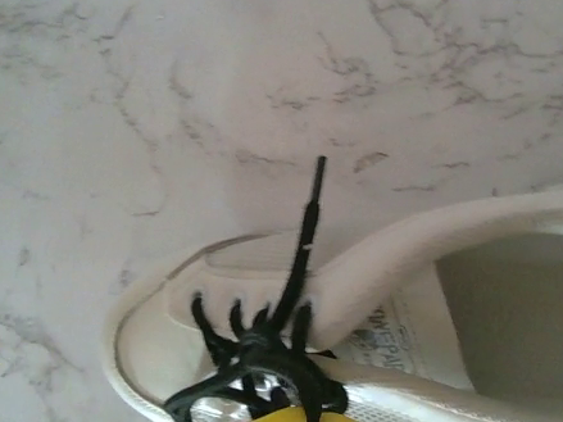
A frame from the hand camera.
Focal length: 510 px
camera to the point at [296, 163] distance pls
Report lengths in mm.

214 millimeters from the camera.

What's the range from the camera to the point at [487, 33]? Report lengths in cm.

Somewhere near 17.5 centimeters.

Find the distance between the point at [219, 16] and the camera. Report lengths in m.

Somewhere near 0.231 meters.

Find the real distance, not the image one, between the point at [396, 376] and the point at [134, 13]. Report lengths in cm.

It's about 22.0 centimeters.

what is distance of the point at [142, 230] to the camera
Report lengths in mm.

Looks like 260 millimeters.

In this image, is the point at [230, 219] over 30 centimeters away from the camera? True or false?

False.

